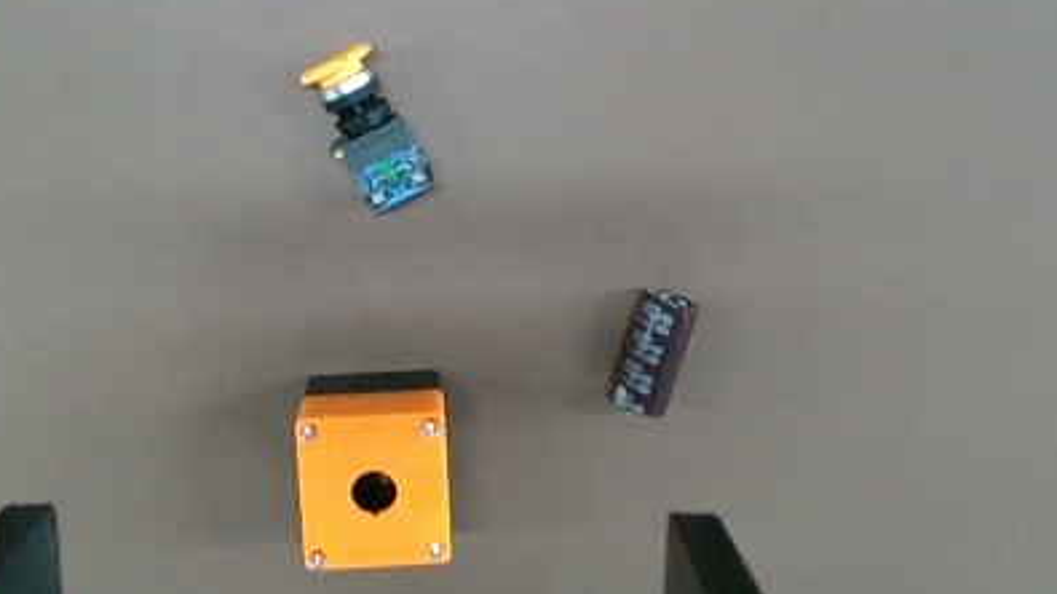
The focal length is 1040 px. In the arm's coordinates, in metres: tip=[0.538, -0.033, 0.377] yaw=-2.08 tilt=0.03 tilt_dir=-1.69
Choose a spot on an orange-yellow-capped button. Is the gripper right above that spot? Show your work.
Orange-yellow-capped button: pixel (373, 127)
Going straight down, the gripper lands at: (394, 206)
Offset right in the image ≈ -0.009 m
Offset up in the image ≈ 0.039 m
Image right, in the arm's axes = (cos(yaw), sin(yaw)) = (cos(-2.08), sin(-2.08)) = (-0.487, -0.873)
Image up, in the arm's axes = (-sin(yaw), cos(yaw)) = (0.873, -0.487)
Move = offset right * image right + offset up * image up = -0.009 * (-0.487, -0.873) + 0.039 * (0.873, -0.487) = (0.038, -0.011) m
Goal = tip + move = (0.538, -0.033) + (0.038, -0.011) = (0.576, -0.044) m
Length of the move = sqrt(0.038^2 + (-0.011)^2) = 0.040 m
Lined up (within 0.02 m)? 0.040 >= 0.02, so no
